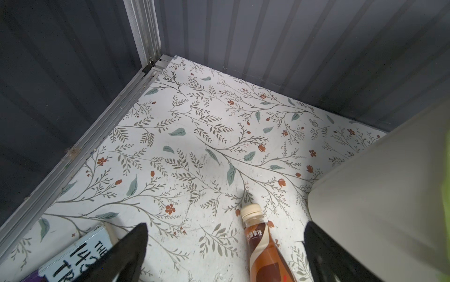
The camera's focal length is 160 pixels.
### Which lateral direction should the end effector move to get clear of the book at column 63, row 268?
right

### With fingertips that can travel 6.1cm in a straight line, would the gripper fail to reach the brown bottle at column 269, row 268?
yes

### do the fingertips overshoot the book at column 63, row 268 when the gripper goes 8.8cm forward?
yes

